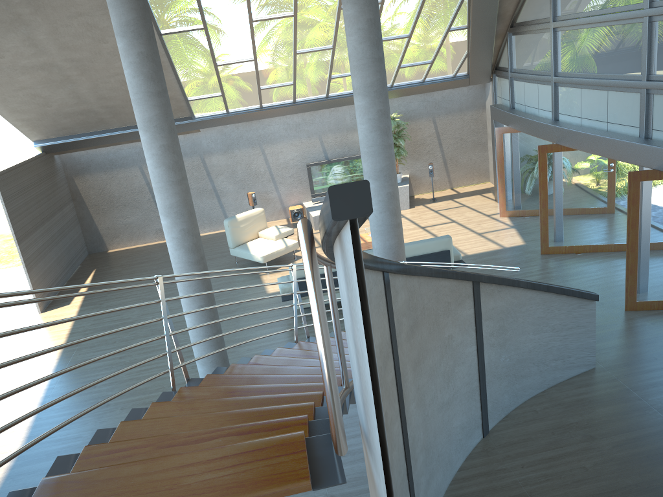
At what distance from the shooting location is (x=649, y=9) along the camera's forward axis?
23.4 feet

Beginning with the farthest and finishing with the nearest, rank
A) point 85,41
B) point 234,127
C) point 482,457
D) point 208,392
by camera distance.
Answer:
point 234,127 > point 85,41 > point 482,457 > point 208,392

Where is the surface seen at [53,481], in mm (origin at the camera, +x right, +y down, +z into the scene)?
(-996, 836, 2056)

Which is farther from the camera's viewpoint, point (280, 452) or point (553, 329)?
point (553, 329)

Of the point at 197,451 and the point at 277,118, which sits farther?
the point at 277,118

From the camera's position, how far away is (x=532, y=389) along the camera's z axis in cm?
641

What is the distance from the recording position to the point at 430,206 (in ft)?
47.1

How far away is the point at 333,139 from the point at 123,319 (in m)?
7.13

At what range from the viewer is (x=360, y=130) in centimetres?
634

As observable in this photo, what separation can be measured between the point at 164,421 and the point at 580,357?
17.7 ft

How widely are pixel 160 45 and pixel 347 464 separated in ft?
25.3

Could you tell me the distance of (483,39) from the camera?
38.8ft

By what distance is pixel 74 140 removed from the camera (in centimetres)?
1263

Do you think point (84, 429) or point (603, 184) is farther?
point (603, 184)

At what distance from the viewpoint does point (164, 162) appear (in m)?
6.01

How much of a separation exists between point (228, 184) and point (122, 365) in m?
6.97

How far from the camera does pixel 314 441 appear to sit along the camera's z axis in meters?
2.09

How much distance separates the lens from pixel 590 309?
6527 millimetres

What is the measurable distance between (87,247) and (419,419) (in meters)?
12.2

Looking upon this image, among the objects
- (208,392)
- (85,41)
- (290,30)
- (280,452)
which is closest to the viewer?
(280,452)

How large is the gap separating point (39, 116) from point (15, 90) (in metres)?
1.16

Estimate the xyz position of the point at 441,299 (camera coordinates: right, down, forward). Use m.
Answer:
(0.94, 0.44, 4.91)

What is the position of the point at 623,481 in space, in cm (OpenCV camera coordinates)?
(260, 207, 511)
